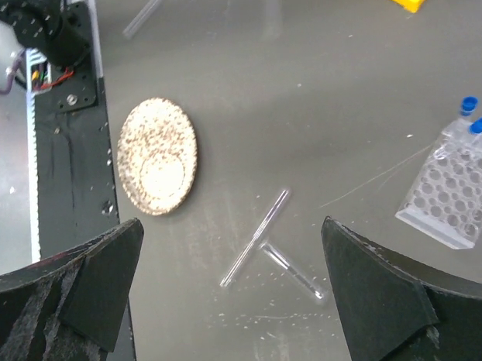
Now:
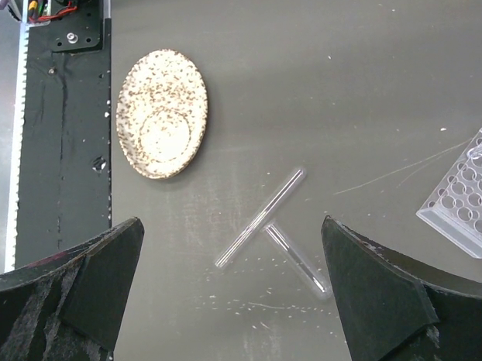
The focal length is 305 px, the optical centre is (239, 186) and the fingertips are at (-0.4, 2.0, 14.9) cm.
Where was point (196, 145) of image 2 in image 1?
[190, 179]
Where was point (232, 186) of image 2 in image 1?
[227, 212]
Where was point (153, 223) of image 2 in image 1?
[161, 255]
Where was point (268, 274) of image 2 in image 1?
[269, 288]
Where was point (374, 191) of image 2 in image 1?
[355, 200]
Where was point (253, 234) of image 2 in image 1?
[251, 253]
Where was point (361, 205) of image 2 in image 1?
[345, 214]
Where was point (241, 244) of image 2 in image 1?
[241, 263]
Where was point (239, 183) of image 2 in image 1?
[233, 208]
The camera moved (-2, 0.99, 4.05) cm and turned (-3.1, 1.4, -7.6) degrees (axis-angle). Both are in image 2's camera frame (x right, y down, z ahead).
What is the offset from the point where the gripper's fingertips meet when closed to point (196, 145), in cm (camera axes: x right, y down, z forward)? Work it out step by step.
In image 1: (190, 179)
Lens distortion: small
Corrected for the turn = (190, 179) rotated by (3.1, -1.4, 7.6) degrees = (185, 155)
Shift in x = 185 − 196 = -11 px
Pixels from centre = 185 − 239 = -54 px
Depth = (focal length × move right − pixels from centre × move ahead) ÷ shift = (305 × (-2) − (-54) × 4.05) ÷ (-11) = (-610 − (-218.7)) ÷ (-11) = -391.3 ÷ (-11) = 35.6 cm
Right of the camera = (x − centre x) × depth ÷ focal length = (196 − 239) × 35.6 ÷ 305 = -5.0 cm
Down from the camera = (y − centre y) × depth ÷ focal length = (145 − 186) × 35.6 ÷ 305 = -4.8 cm
Offset = (right, down, depth) − fingertips = (-5.0, -4.8, 35.6) − (-0.4, 2.0, 14.9) = (-4.6, -6.8, 20.7) cm
Is that point where the fingertips would close? no
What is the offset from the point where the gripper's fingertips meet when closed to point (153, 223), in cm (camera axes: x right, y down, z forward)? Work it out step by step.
In image 1: (161, 255)
Lens distortion: small
Corrected for the turn = (161, 255) rotated by (3.1, -1.4, 7.6) degrees = (146, 227)
Shift in x = 146 − 153 = -7 px, too small to triangulate
Depth by eye ≈ 35.6 cm
Right of the camera = (x − centre x) × depth ÷ focal length = (153 − 239) × 35.6 ÷ 305 = -10.0 cm
Down from the camera = (y − centre y) × depth ÷ focal length = (223 − 186) × 35.6 ÷ 305 = 4.3 cm
Offset = (right, down, depth) − fingertips = (-10.0, 4.3, 35.6) − (-0.4, 2.0, 14.9) = (-9.6, 2.3, 20.7) cm
Is that point where the fingertips would close? no
